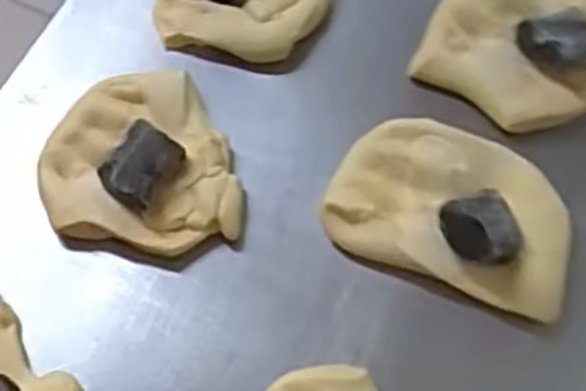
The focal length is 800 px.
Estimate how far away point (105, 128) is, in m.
0.531
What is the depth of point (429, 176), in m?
0.505
